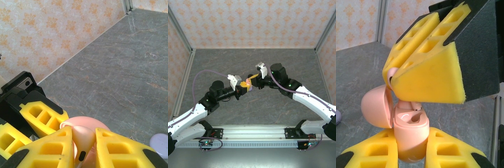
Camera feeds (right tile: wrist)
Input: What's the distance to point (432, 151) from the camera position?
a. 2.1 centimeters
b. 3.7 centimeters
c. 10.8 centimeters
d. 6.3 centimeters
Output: d. 6.3 centimeters
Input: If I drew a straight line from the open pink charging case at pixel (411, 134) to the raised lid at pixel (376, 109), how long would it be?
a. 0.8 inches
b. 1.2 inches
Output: a. 0.8 inches
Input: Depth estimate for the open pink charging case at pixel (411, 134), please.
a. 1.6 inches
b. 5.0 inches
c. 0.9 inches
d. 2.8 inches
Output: d. 2.8 inches
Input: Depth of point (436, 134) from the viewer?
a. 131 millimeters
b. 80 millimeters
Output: b. 80 millimeters
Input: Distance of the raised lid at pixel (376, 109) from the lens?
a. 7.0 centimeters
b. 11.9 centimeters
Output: a. 7.0 centimeters
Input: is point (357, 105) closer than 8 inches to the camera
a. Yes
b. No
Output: b. No
